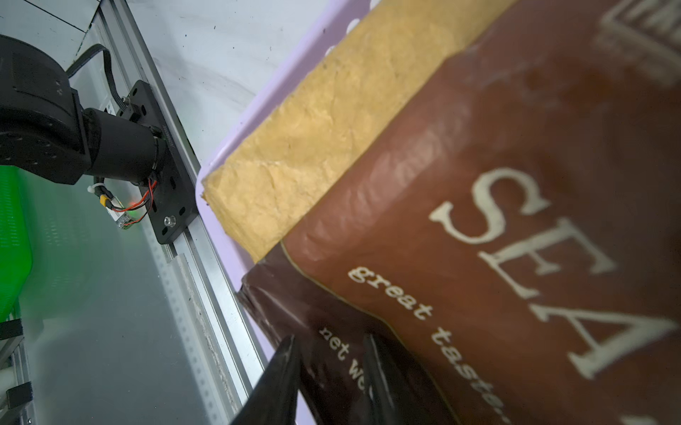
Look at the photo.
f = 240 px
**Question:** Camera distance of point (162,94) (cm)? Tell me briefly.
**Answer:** About 30.3 cm from the camera.

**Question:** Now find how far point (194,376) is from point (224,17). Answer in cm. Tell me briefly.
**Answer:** About 36.0 cm apart.

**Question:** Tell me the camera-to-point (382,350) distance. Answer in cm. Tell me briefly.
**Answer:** Roughly 8.2 cm.

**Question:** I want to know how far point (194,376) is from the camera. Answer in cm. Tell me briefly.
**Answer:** It's roughly 24.6 cm from the lens.

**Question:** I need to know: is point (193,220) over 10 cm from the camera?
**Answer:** Yes.

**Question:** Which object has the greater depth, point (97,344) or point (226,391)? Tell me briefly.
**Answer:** That would be point (97,344).

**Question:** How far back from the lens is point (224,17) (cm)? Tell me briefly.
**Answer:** Close to 26.1 cm.

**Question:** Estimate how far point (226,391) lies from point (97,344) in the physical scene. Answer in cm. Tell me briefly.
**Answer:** Around 24.2 cm, point to point.

